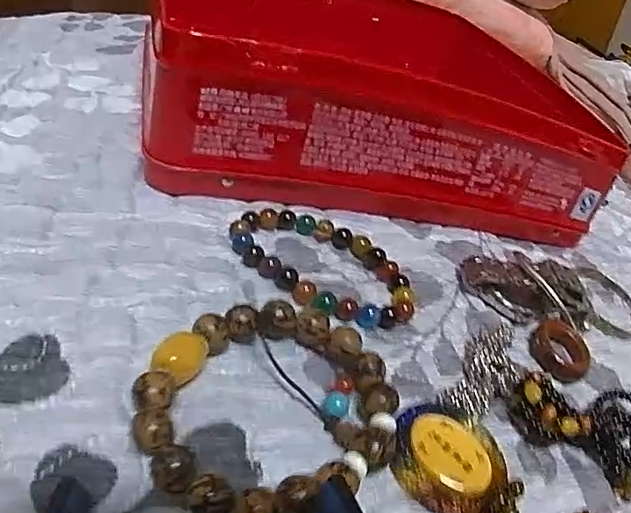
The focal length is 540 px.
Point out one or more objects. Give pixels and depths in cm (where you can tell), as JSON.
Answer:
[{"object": "multicolour bead bracelet", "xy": [321, 269]}, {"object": "brown wooden bead bracelet", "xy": [264, 405]}, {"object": "red tin box", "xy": [365, 116], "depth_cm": 21.1}]

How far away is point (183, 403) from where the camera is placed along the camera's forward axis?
0.14m

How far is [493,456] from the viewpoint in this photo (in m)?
0.15

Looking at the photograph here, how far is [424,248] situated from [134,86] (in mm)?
188

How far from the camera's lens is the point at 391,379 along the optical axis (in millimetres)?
170

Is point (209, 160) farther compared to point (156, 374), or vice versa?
point (209, 160)

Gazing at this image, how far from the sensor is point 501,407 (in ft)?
0.58

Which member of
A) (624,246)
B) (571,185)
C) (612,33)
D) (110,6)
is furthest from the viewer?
(612,33)

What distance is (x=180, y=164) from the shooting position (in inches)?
8.13

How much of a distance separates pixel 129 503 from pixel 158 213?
12.0 centimetres

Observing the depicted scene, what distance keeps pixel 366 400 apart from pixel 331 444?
0.02m

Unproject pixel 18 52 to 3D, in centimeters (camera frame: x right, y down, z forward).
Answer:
(-18.8, -14.7, 30.6)

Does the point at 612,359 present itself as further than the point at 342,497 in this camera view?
Yes

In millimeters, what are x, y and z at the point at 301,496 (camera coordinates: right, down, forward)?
(-2, 58, 122)

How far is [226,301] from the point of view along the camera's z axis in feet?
0.57

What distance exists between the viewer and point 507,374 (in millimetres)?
186

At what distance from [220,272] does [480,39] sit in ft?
1.06

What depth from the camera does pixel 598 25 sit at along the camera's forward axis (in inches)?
117.32
